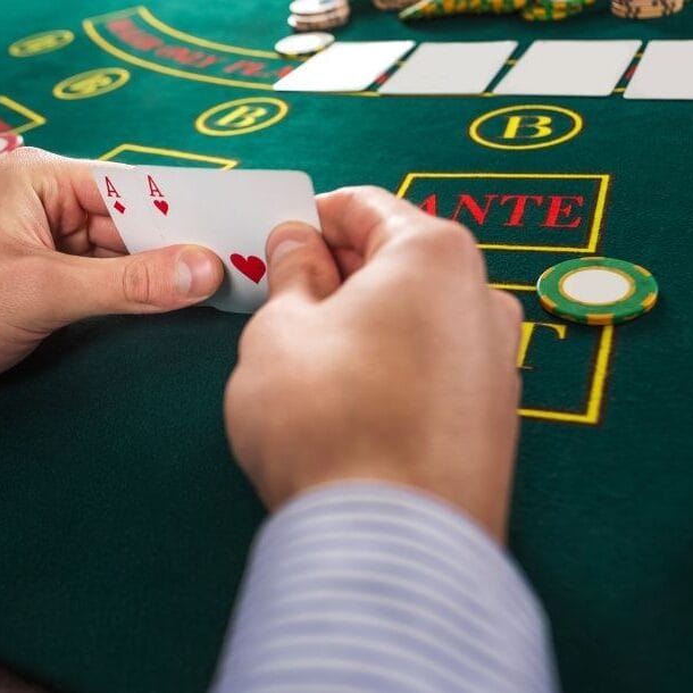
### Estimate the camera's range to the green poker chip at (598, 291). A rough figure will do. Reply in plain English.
About 17 inches.

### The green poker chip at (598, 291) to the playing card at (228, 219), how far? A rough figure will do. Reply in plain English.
About 5 inches.

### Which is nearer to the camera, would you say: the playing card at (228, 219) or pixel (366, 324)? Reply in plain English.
Pixel (366, 324) is closer.

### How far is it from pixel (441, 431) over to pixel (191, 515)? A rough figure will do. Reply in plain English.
The distance is about 4 inches.

